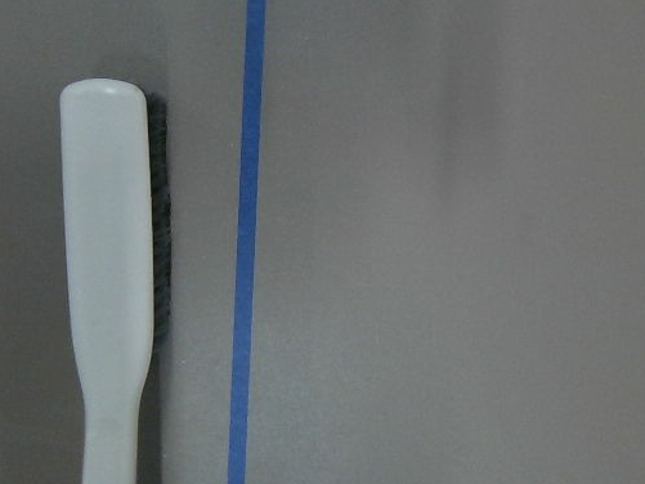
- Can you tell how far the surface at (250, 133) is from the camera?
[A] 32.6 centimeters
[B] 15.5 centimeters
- A
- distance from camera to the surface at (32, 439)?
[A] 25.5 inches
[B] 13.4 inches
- B
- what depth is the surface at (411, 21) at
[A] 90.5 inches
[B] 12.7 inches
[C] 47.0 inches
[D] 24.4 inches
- B
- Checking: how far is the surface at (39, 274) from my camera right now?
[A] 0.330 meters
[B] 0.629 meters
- A
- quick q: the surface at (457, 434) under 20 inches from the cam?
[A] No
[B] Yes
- B
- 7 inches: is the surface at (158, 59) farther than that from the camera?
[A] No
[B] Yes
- B
